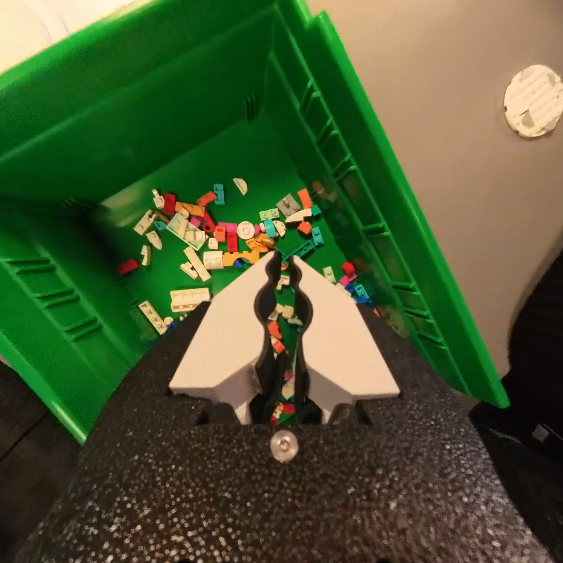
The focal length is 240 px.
Input: Distance of the spot at <420, 35> from the lens?
Output: 0.214 meters
Input: Next, the distance between the spot at <539, 506> and the spot at <335, 4>.
Output: 0.443 meters
Input: What distance is the spot at <335, 4> from the camera at?
Output: 0.202 meters
Input: What distance separates the spot at <539, 506> from the camera?
Output: 0.186 meters
Input: For this image, determine the depth of the spot at <313, 372>.
Output: 0.069 meters
Input: For the spot at <38, 198> and the spot at <479, 135>, whose distance to the camera is larger?
Output: the spot at <479, 135>
Input: camera to the spot at <184, 159> distance pls
Output: 0.200 meters
Input: need distance the spot at <479, 135> to the spot at <38, 198>
Output: 0.374 meters
